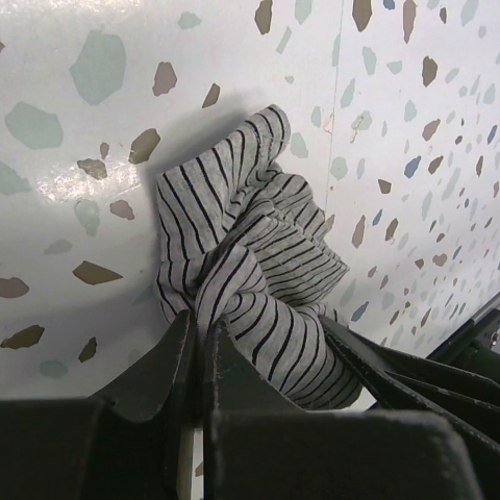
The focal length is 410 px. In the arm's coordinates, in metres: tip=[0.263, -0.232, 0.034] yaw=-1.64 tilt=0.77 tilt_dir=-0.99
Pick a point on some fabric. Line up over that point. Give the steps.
Fabric: pixel (248, 259)
Where the gripper would land: (186, 306)
Error right in the picture ≈ 0.020 m
Error up in the picture ≈ 0.019 m
Picture right, in the arm's axes = (cos(yaw), sin(yaw)) = (cos(-1.64), sin(-1.64)) = (-0.069, -0.998)
Picture up, in the arm's axes = (-sin(yaw), cos(yaw)) = (0.998, -0.069)
Move = error right · picture right + error up · picture up = 0.020 · (-0.069, -0.998) + 0.019 · (0.998, -0.069) = (0.018, -0.021) m
Goal = tip + move = (0.263, -0.232) + (0.018, -0.021) = (0.281, -0.253) m
Length of the move = √(0.018² + (-0.021)²) = 0.028 m
Lined up to begin with (within 0.02 m)? 0.028 ≥ 0.02, so no
